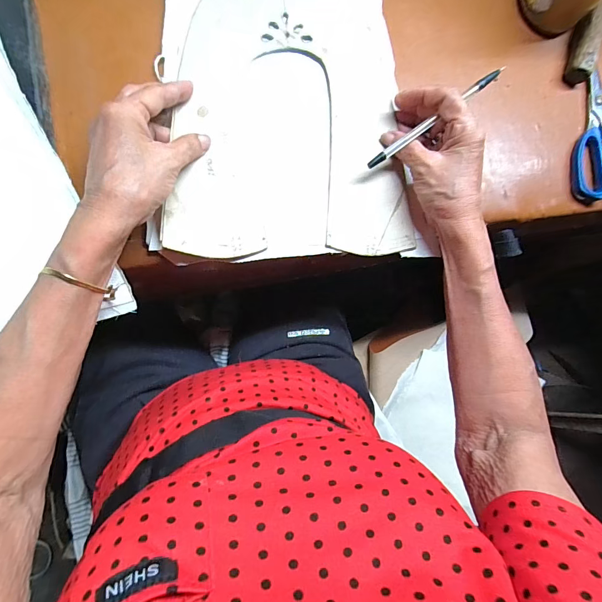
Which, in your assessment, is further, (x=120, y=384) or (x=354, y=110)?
(x=120, y=384)

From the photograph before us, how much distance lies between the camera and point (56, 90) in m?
0.296

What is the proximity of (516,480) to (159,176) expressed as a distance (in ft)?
1.091

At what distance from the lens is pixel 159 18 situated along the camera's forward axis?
313 mm

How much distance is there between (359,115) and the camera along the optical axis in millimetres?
343

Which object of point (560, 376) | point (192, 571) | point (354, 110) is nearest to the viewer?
point (192, 571)

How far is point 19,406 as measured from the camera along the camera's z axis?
0.219m

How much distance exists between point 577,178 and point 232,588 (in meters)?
0.474

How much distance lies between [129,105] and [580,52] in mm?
449

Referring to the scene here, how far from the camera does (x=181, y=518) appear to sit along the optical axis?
0.655 ft

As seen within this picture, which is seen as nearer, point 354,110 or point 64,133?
point 64,133

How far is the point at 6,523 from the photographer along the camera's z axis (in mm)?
213

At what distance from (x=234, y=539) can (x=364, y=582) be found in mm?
70

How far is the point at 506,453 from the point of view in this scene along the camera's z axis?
276 millimetres

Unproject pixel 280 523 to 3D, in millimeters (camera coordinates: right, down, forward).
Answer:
(-12, 124, 199)

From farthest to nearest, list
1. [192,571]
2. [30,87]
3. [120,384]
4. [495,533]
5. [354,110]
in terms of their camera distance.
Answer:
[120,384] > [354,110] > [30,87] > [495,533] > [192,571]

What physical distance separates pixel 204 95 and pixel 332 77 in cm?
12.1

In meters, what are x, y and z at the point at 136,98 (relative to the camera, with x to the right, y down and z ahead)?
(-0.116, -0.144, 0.253)

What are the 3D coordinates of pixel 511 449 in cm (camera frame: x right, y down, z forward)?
(16.4, 11.5, 27.8)

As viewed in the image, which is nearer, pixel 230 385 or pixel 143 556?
pixel 143 556

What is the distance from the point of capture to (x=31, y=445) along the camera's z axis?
0.228 meters

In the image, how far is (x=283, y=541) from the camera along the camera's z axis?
0.191 m

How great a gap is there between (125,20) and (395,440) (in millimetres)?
571
